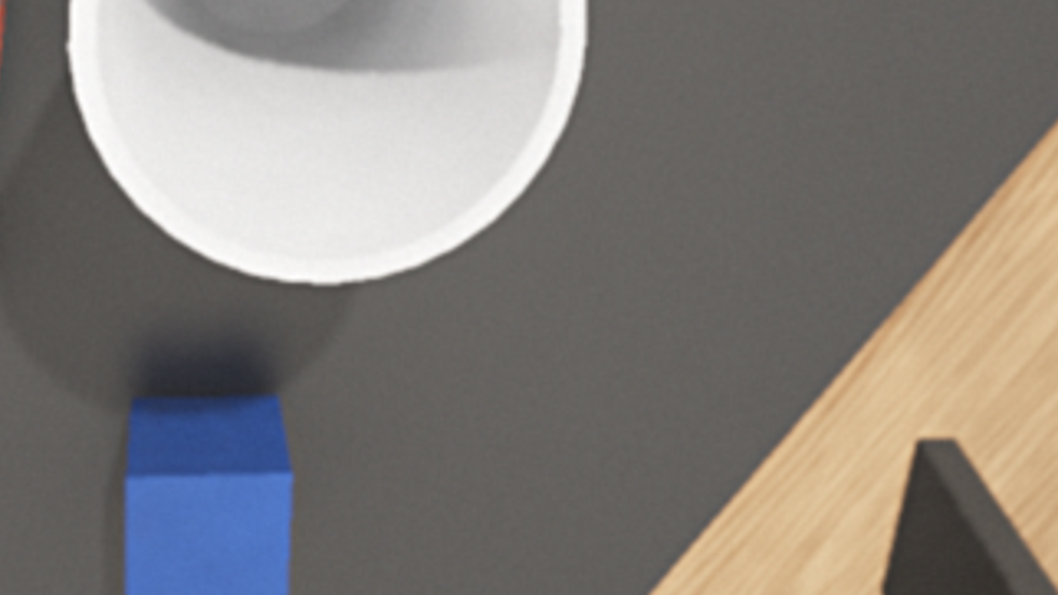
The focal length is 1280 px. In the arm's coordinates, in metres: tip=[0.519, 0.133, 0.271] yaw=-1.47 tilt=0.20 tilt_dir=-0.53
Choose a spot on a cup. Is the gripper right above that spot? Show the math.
Cup: pixel (326, 27)
Spot straight below the gripper: (245, 90)
Gap right in the picture ≈ 0.018 m
Gap up in the picture ≈ 0.015 m
Picture right, in the arm's axes = (cos(yaw), sin(yaw)) = (cos(-1.47), sin(-1.47)) = (0.101, -0.995)
Picture up, in the arm's axes = (-sin(yaw), cos(yaw)) = (0.995, 0.101)
Move = gap right × picture right + gap up × picture up = 0.018 × (0.101, -0.995) + 0.015 × (0.995, 0.101) = (0.017, -0.016) m
Target = tip + move = (0.519, 0.133) + (0.017, -0.016) = (0.536, 0.117) m
Distance to move = √(0.017² + (-0.016)²) = 0.023 m
Lined up (within 0.02 m)? 0.023 ≥ 0.02, so no
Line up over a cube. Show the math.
Cube: pixel (208, 507)
Spot straight below the gripper: (245, 90)
Gap right in the picture ≈ -0.013 m
Gap up in the picture ≈ -0.083 m
Picture right, in the arm's axes = (cos(yaw), sin(yaw)) = (cos(-1.47), sin(-1.47)) = (0.101, -0.995)
Picture up, in the arm's axes = (-sin(yaw), cos(yaw)) = (0.995, 0.101)
Move = gap right × picture right + gap up × picture up = -0.013 × (0.101, -0.995) + (-0.083) × (0.995, 0.101) = (-0.084, 0.005) m
Target = tip + move = (0.519, 0.133) + (-0.084, 0.005) = (0.435, 0.138) m
Distance to move = √((-0.084)² + 0.005²) = 0.084 m
Already lined up (within 0.02 m)? 0.084 ≥ 0.02, so no
